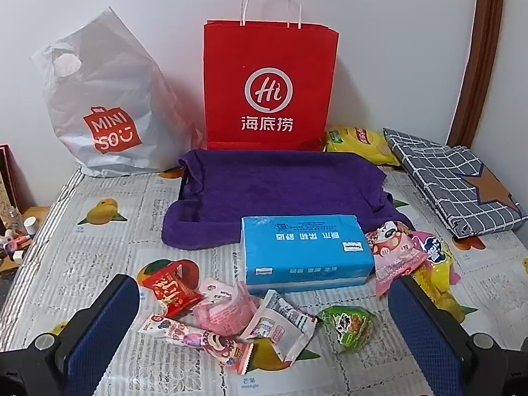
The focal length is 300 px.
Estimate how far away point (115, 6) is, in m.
0.476
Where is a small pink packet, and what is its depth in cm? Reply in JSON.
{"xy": [225, 316], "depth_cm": 28.5}
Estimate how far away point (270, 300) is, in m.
0.324
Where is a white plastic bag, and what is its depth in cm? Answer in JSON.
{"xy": [114, 109], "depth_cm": 43.9}
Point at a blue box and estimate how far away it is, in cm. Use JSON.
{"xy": [287, 252], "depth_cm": 33.7}
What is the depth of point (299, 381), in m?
0.260
